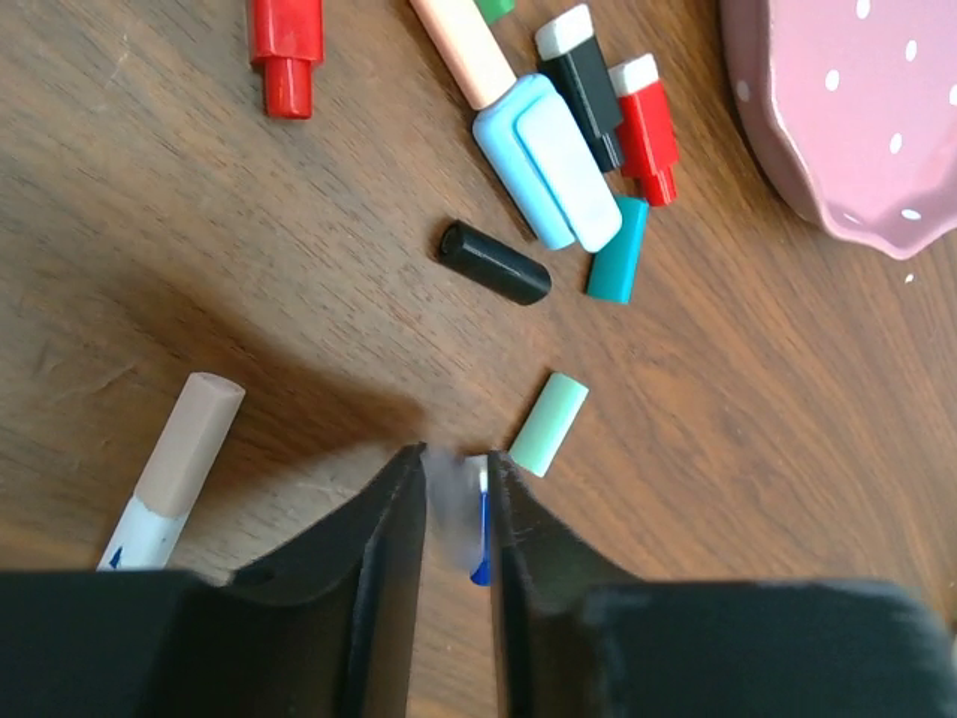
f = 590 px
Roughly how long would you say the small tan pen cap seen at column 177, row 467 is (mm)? 32 millimeters
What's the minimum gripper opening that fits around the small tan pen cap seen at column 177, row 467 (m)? 0.012 meters
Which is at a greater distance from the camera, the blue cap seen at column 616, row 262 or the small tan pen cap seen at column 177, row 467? the blue cap
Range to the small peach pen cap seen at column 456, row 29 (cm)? 12.8 centimeters
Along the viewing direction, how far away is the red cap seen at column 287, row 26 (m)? 0.111 meters
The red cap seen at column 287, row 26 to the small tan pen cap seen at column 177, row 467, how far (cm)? 9.3 centimeters
